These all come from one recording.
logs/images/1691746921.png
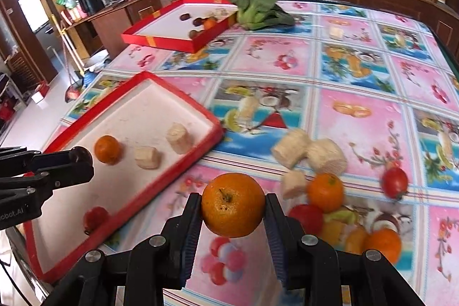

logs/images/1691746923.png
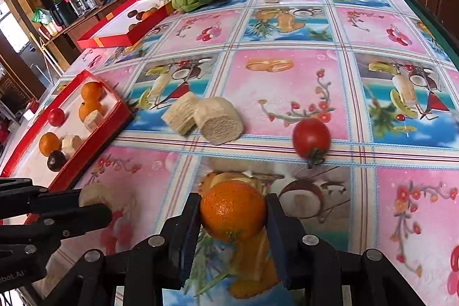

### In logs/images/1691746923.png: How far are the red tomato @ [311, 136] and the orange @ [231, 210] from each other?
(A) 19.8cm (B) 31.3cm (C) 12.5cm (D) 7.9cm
D

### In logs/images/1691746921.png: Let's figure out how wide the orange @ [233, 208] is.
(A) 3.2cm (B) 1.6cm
A

